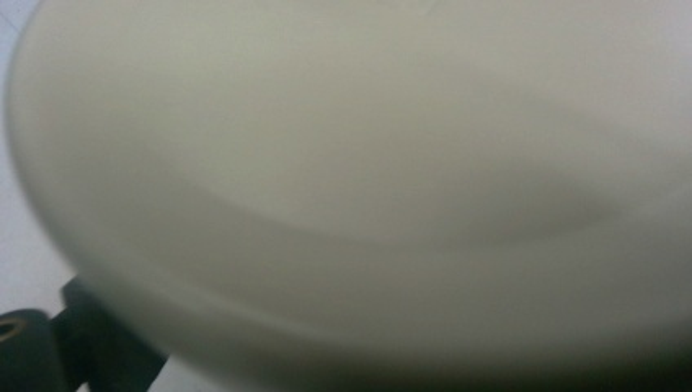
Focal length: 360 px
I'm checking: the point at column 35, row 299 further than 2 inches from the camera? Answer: yes
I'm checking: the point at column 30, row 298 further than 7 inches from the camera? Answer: no
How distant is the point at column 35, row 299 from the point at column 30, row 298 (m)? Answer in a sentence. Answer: The distance separating the point at column 30, row 298 and the point at column 35, row 299 is roughly 0.002 metres.
